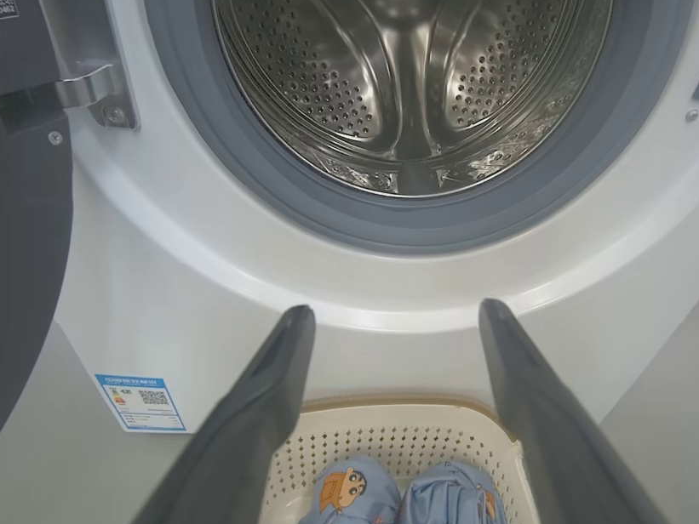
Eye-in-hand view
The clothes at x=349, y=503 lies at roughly 397 mm from the camera.
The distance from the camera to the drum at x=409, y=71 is 543 mm.
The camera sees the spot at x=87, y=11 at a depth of 222 mm.
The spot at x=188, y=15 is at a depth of 235 mm.
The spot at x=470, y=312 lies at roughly 387 mm from the camera.
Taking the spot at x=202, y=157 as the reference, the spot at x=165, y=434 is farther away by 249 mm.
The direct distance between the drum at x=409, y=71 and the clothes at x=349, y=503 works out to 499 mm.
